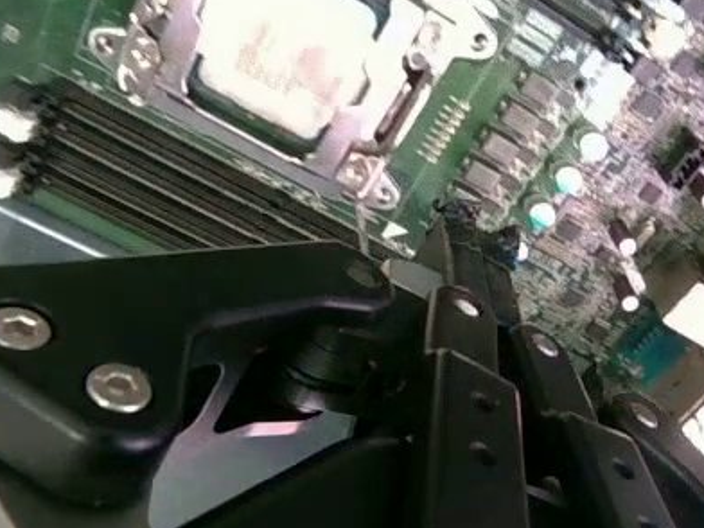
measured depth of point (485,194): 0.226 meters
farther from viewpoint point (286,406) vs point (586,272): point (586,272)
point (580,76) depth (from camera): 0.207 meters
distance camera to point (545,286): 0.242 meters
point (638,295) camera distance: 0.235 meters
range to point (221,412): 0.102 meters
